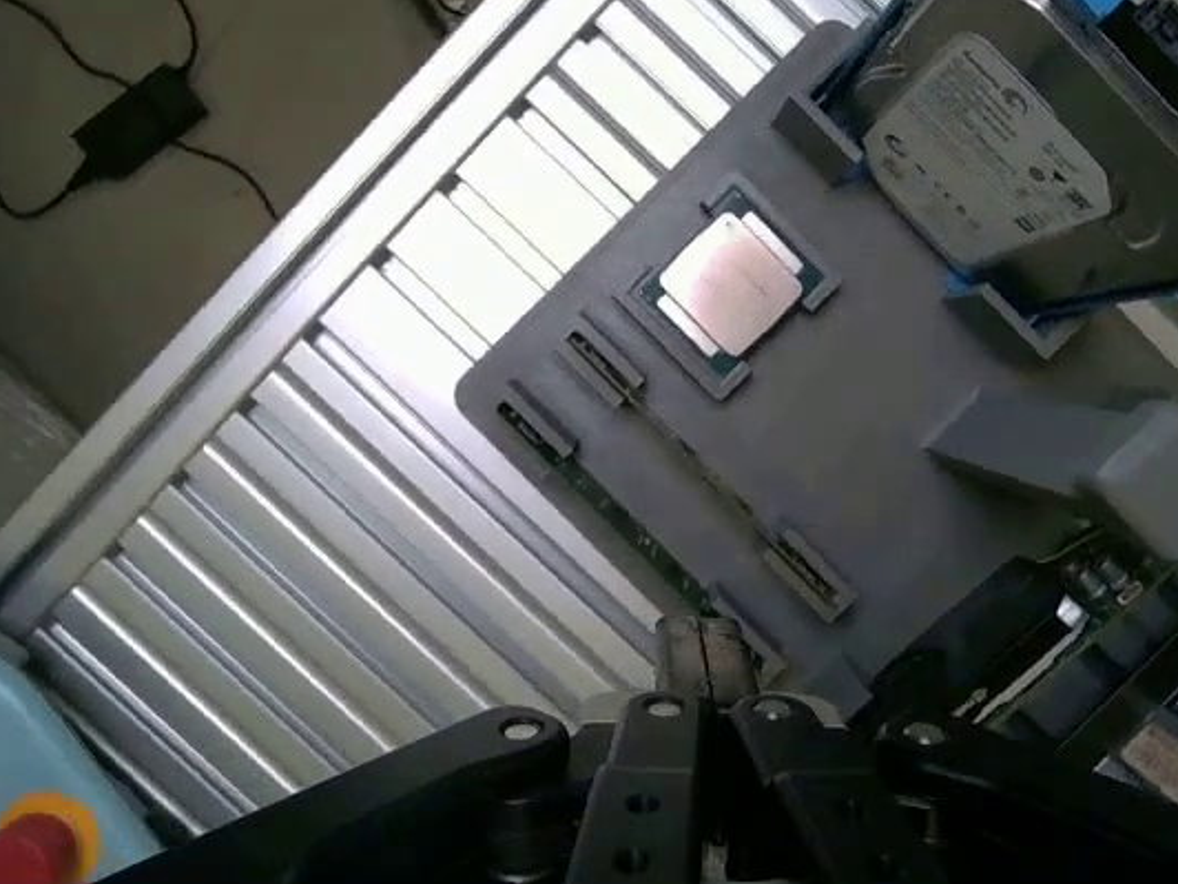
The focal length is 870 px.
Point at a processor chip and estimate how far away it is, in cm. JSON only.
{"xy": [729, 286], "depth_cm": 31.8}
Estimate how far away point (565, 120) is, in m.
0.34
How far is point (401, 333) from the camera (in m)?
0.34
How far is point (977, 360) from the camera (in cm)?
33.1
